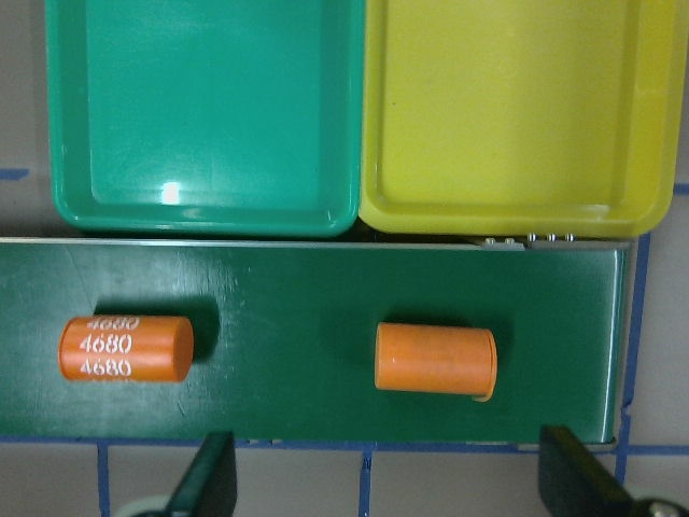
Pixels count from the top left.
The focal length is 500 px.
lateral correction for the orange cylinder at (101, 347) - left
camera-to-orange cylinder at (101, 347) distance - 36 centimeters
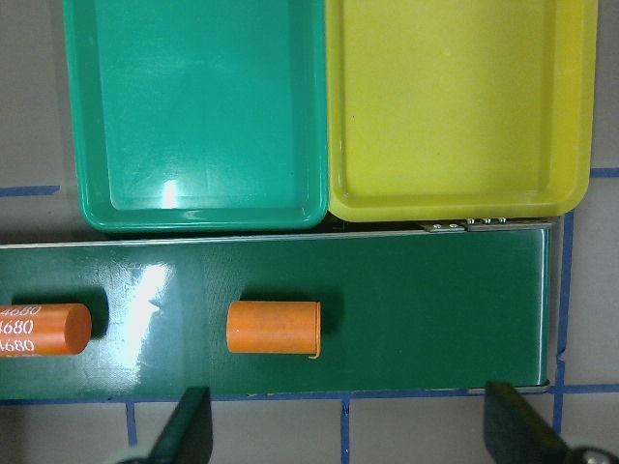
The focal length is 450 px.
lateral correction for the orange cylinder at (261, 326) - left
camera-to-orange cylinder at (261, 326) distance - 40 centimeters
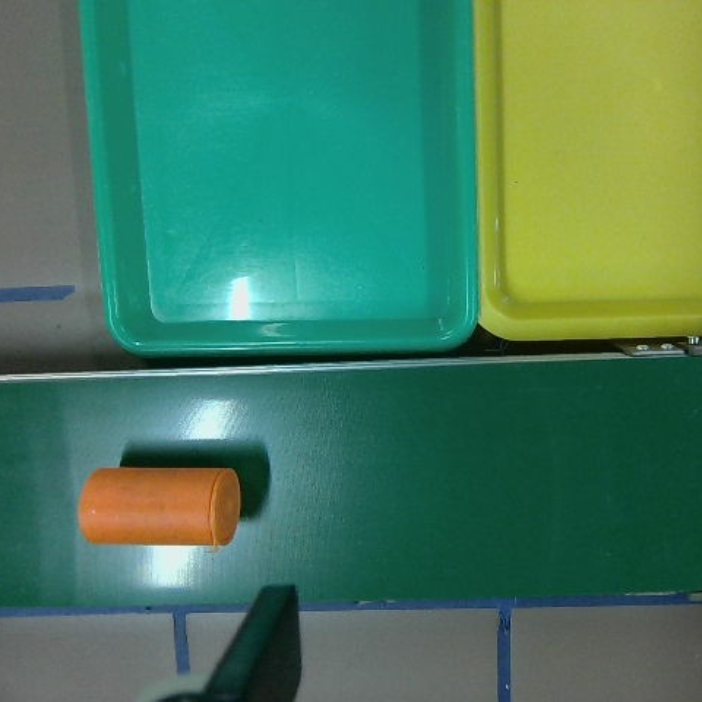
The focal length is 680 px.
lateral correction for the orange cylinder at (130, 505) - left
camera-to-orange cylinder at (130, 505) distance - 40 centimeters
